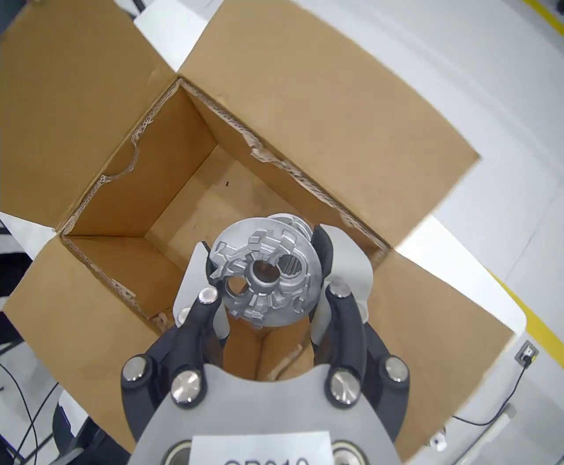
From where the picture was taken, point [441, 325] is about 17.3 cm away.
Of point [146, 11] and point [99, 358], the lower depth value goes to point [99, 358].
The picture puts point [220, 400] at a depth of 5.4 cm.
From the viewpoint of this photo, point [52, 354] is 22.2 cm away.
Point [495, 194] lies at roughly 93.2 cm from the camera.
